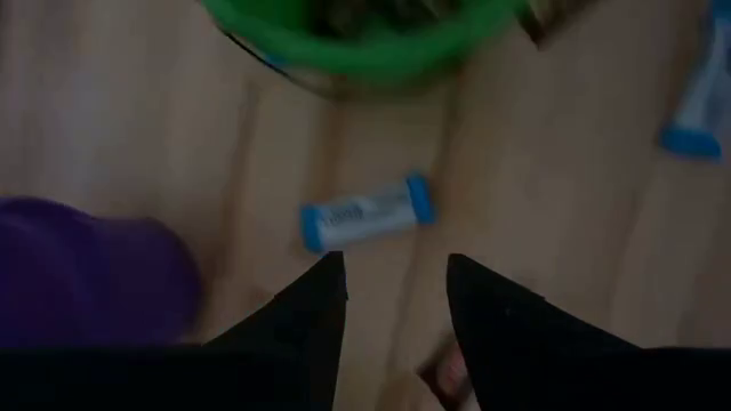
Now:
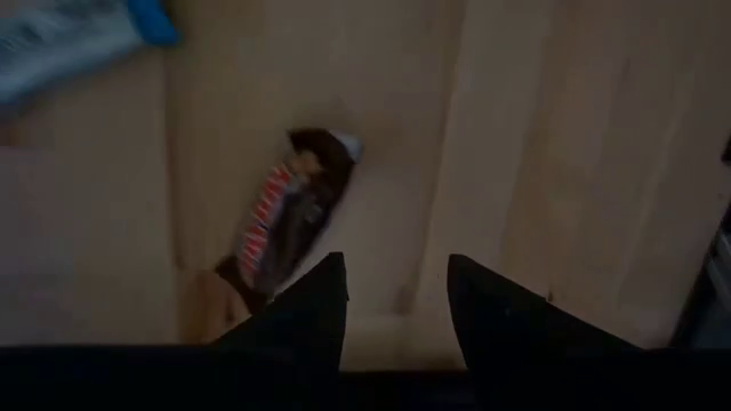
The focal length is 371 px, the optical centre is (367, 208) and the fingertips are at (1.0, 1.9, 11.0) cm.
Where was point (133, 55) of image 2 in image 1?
[406, 229]
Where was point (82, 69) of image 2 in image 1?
[377, 232]
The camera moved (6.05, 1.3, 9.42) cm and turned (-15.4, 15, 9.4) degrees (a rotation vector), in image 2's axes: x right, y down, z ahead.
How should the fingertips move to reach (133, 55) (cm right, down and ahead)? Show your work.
Same point in image 1: (406, 229)
Lens distortion: small
Corrected for the turn = (406, 229) rotated by (15.4, -15, -9.4) degrees = (302, 129)
Shift in x = 302 − 133 = 169 px
Pixels from centre = 302 − 367 = -65 px
Depth = (focal length × move right − pixels from centre × move ahead) ÷ shift = (371 × 6.05 − (-65) × 9.42) ÷ 169 = (2244.55 − (-612.3)) ÷ 169 = 2856.85 ÷ 169 = 16.9 cm
Right of the camera ≈ -10.8 cm
Down from the camera ≈ -7.1 cm
From the fingertips = (right, down, depth) − fingertips = (-10.8, -7.1, 16.9) − (1.0, 1.9, 11.0) = (-11.8, -9.0, 5.9) cm
Would the fingertips close on that exact spot? no
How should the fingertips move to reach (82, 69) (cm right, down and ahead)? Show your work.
Same point in image 1: (377, 232)
Lens distortion: small
Corrected for the turn = (377, 232) rotated by (15.4, -15, -9.4) degrees = (273, 137)
Shift in x = 273 − 82 = 191 px
Pixels from centre = 273 − 367 = -94 px
Depth = (focal length × move right − pixels from centre × move ahead) ÷ shift = (371 × 6.05 − (-94) × 9.42) ÷ 191 = (2244.55 − (-885.48)) ÷ 191 = 3130.03 ÷ 191 = 16.4 cm
Right of the camera ≈ -12.8 cm
Down from the camera ≈ -6.2 cm
From the fingertips = (right, down, depth) − fingertips = (-12.8, -6.2, 16.4) − (1.0, 1.9, 11.0) = (-13.8, -8.1, 5.4) cm
Would the fingertips close on that exact spot? no
